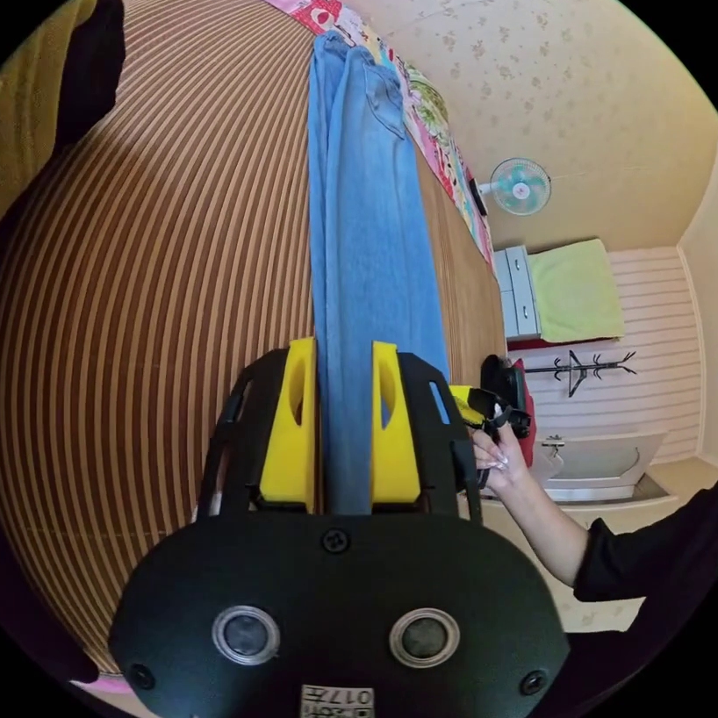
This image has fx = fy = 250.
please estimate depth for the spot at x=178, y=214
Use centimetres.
11.2 cm.

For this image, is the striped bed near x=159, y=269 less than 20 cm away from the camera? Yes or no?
Yes.

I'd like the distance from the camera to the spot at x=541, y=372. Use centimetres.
220.7 cm.

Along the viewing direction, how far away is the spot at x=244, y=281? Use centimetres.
14.9 cm.

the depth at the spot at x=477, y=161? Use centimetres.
113.9 cm.

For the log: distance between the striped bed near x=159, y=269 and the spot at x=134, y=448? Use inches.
4.0 in.

